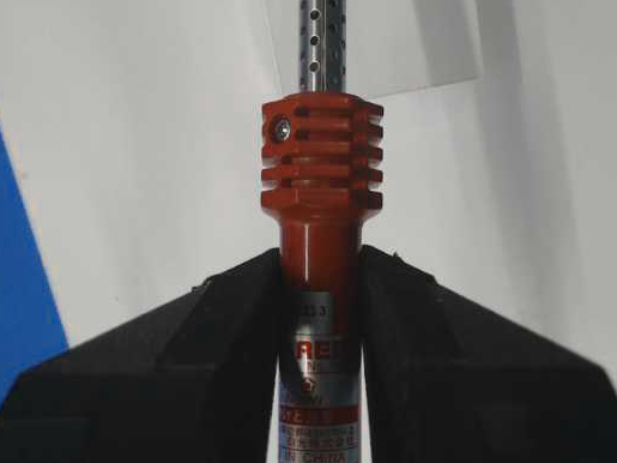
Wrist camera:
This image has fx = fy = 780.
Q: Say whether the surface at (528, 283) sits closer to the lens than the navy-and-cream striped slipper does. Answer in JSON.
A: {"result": null}
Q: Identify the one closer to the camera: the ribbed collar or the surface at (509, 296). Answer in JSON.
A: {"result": "ribbed collar"}
